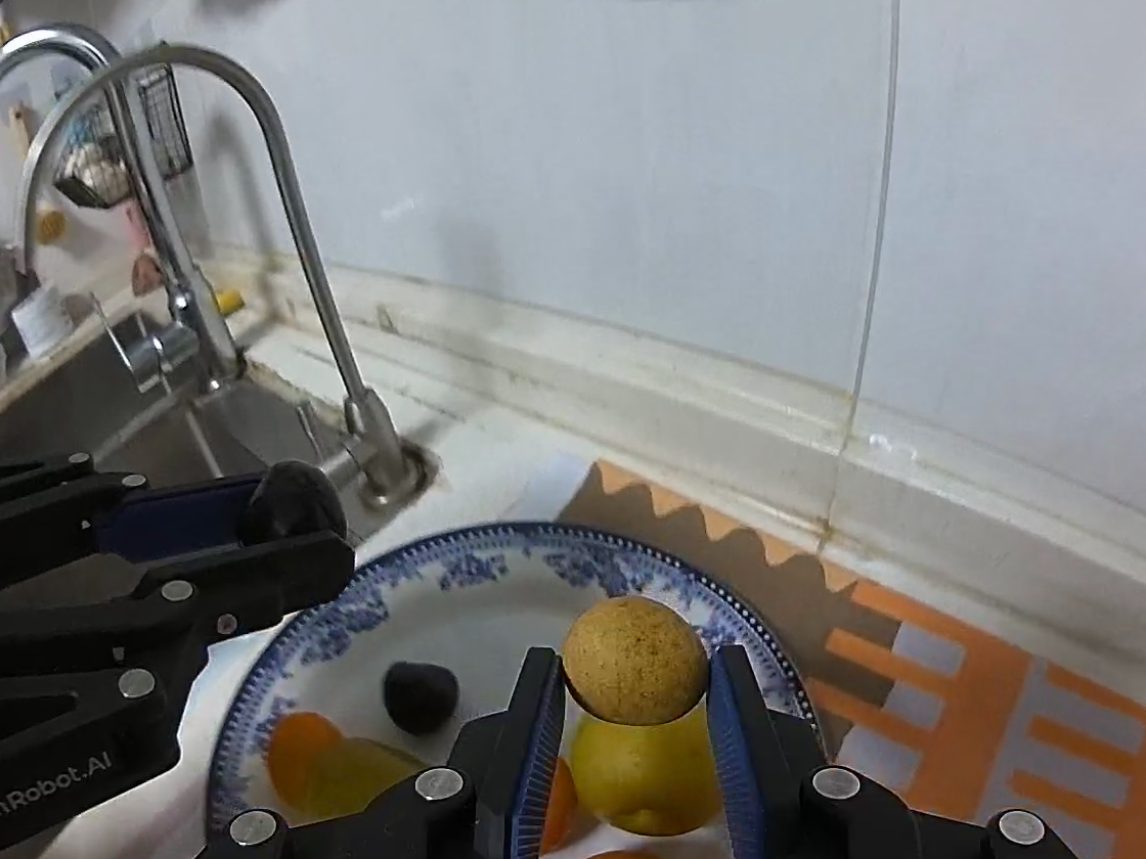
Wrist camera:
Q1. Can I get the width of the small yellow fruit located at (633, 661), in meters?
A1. 0.026 m

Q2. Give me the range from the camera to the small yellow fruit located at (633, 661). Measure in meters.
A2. 0.109 m

